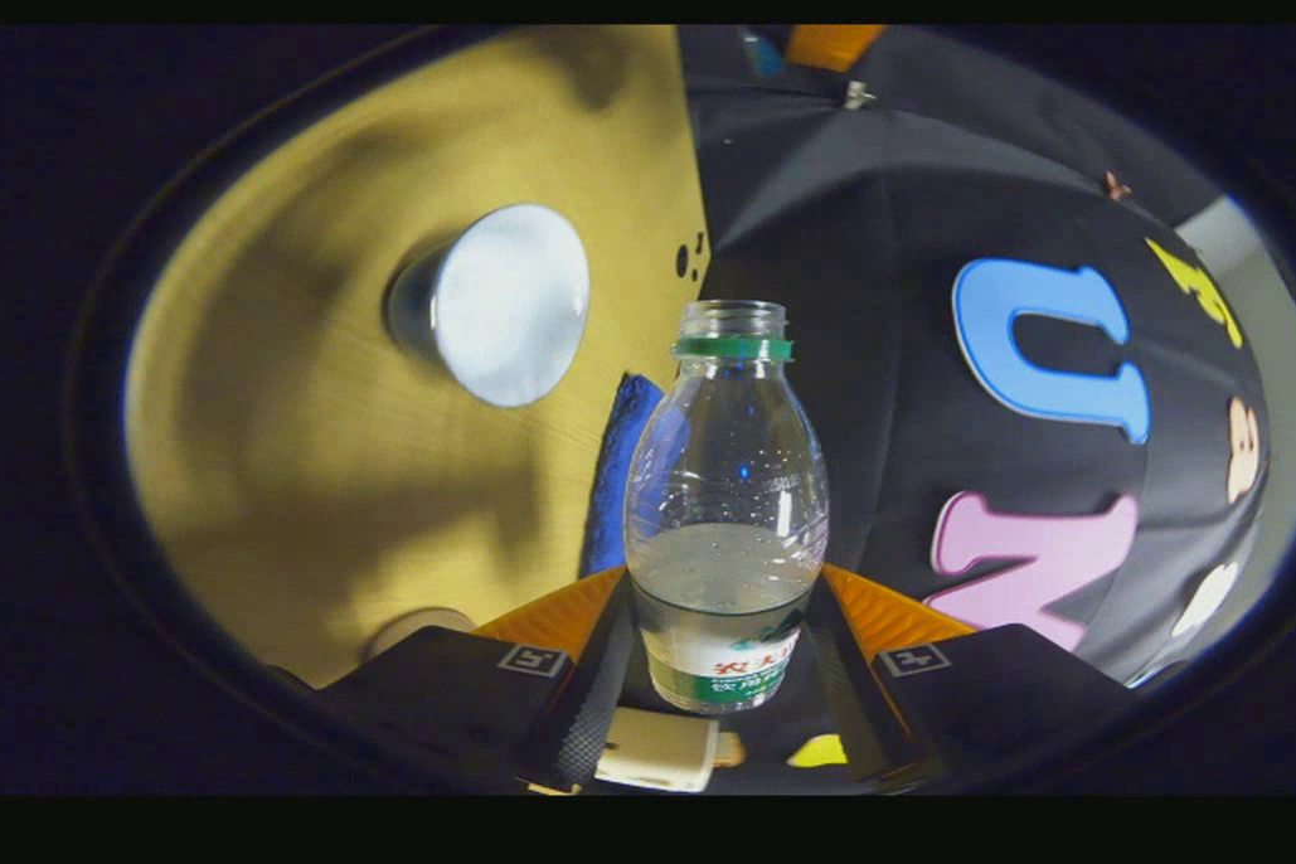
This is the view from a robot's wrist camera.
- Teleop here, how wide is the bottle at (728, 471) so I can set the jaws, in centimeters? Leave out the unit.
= 5.8
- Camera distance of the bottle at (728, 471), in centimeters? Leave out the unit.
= 10.5
